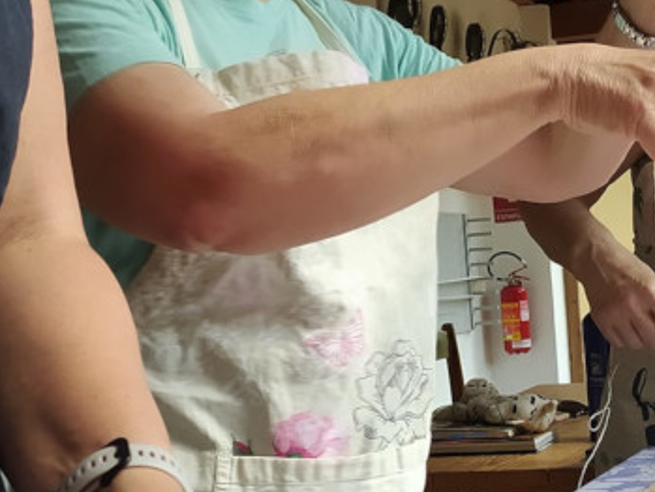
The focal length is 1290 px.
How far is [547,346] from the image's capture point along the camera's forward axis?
33.6ft

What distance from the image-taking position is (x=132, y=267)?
54.2 inches

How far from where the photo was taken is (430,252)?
1.52m

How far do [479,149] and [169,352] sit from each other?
404 millimetres

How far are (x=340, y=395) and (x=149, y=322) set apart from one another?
0.69ft

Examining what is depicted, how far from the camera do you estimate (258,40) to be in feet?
5.00

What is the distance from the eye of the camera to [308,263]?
1353 millimetres

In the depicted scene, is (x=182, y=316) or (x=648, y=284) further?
(x=648, y=284)

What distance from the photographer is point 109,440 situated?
0.85 metres

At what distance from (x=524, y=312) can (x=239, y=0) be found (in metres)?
8.48

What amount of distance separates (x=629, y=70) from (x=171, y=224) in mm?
435

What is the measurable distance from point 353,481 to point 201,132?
410 millimetres

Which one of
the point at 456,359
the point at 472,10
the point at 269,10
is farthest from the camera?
the point at 472,10

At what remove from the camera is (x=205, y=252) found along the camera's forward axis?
129 centimetres

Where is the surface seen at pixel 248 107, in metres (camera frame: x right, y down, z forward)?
(-0.07, -0.12, 1.15)

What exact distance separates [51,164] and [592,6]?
32.8ft

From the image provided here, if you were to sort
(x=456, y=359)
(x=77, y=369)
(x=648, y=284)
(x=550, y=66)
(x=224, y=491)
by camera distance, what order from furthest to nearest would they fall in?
(x=456, y=359) → (x=648, y=284) → (x=224, y=491) → (x=550, y=66) → (x=77, y=369)

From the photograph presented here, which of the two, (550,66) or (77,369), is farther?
(550,66)

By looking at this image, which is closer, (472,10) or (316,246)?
(316,246)

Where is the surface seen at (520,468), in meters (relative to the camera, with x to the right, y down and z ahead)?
(0.54, 0.62, 3.62)

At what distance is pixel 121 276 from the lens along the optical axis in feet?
4.51

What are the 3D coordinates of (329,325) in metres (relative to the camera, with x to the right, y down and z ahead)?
(0.00, 0.08, 1.36)

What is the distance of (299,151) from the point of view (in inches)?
44.4
